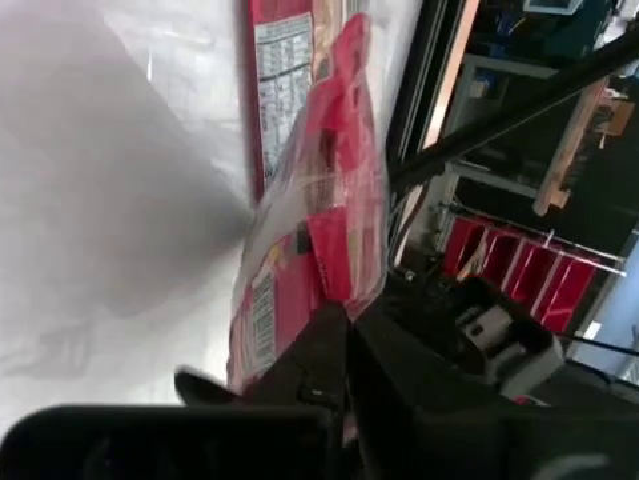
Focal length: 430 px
How far does the camera sit from the spot at pixel (509, 62)?
2.24 m
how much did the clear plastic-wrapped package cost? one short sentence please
i can't tell its price from the photo.
Tell me the distance between the camera and the bag at (316, 228).
0.11 m
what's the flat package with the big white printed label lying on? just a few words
on the white surface
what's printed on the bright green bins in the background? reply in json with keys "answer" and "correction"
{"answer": null, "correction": "the bins in the background are red, not bright green"}
